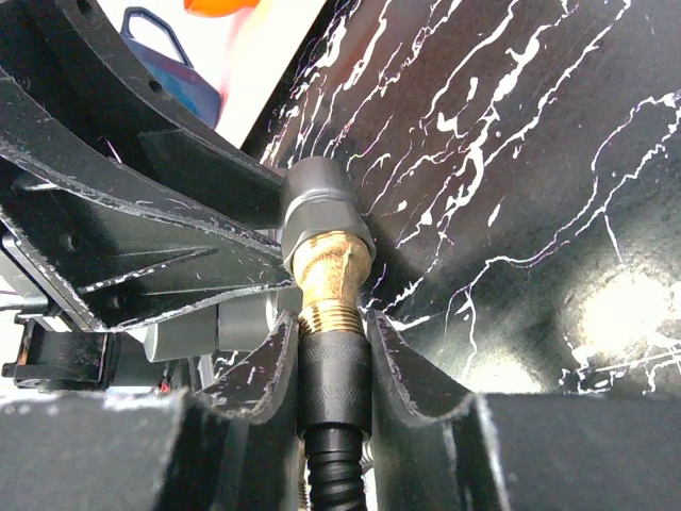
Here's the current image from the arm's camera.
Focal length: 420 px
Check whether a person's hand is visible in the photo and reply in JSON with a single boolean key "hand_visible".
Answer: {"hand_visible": false}
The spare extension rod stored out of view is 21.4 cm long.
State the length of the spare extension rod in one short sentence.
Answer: The spare extension rod is 21.4 cm long.
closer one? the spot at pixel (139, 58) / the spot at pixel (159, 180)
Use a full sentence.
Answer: Weighing the spot at pixel (139, 58) against the spot at pixel (159, 180) for camera distance, the nearer is the spot at pixel (159, 180).
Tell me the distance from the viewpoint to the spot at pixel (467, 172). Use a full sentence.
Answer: The distance between the lens and the spot at pixel (467, 172) is 0.198 m.
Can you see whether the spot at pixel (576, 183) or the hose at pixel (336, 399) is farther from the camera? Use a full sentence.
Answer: Seen from the camera, of the spot at pixel (576, 183) and the hose at pixel (336, 399) the further one is the spot at pixel (576, 183).
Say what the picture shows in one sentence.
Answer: A close-up view of gripper jaws around a black, ribbed part with a brass-coloured threaded fitting, next to a black bracket and above a black surface with white veins.
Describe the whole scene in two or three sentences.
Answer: Two dark gripper jaws at the bottom of the view hold a black, ribbed hose-like part with a brass-coloured threaded fitting and a grey nut at its end. The fitting meets a grey cylindrical part beside a scuffed black bracket on the left. Behind them is a glossy black surface with white marble-like veins, with a blue object and a bit of orange at the top left.
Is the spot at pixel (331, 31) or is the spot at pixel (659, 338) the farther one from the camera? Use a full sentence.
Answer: Comparing the spot at pixel (331, 31) with the spot at pixel (659, 338), the object at greater depth is the spot at pixel (331, 31).
